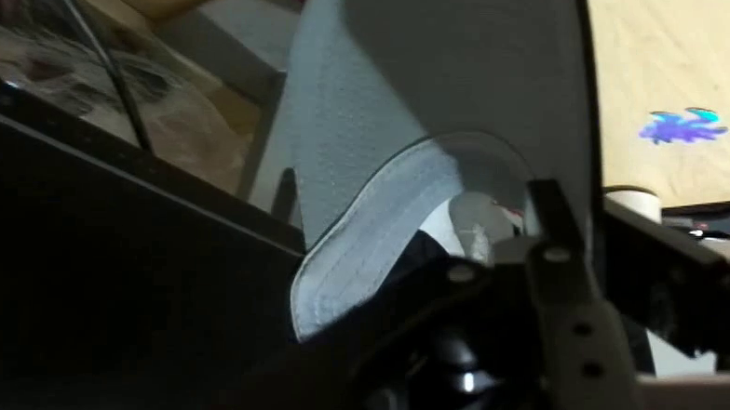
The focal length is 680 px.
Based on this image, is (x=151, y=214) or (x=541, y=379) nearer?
(x=541, y=379)

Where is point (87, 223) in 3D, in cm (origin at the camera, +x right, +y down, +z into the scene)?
(-12.6, 0.8, 33.7)

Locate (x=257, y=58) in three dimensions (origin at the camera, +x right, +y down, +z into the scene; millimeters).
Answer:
(-84, -117, 550)

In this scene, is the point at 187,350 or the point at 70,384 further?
the point at 187,350

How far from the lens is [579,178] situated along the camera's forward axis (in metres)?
0.150

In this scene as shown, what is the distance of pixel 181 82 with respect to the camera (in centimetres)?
56.4

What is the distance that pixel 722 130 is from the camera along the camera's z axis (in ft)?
1.797

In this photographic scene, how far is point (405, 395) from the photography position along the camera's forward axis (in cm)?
12.1

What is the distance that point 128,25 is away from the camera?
1.741 ft

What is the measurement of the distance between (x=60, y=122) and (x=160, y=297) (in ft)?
0.325

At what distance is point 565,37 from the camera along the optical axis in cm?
15.0

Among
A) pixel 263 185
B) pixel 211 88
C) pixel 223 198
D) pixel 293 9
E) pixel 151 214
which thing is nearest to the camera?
pixel 151 214

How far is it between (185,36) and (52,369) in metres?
0.296

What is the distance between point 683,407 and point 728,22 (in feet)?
1.337

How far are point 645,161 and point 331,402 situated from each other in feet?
1.978

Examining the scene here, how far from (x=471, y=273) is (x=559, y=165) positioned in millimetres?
45

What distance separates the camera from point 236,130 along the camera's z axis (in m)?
0.617

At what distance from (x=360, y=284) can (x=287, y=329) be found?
241 mm

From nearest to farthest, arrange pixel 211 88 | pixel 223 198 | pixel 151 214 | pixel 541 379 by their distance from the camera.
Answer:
pixel 541 379
pixel 151 214
pixel 223 198
pixel 211 88

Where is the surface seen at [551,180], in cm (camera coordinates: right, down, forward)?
(4.3, -0.6, 15.4)

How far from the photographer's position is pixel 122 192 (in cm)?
34.9

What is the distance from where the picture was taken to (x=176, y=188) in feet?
1.226

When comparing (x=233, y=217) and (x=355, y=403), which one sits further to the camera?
(x=233, y=217)
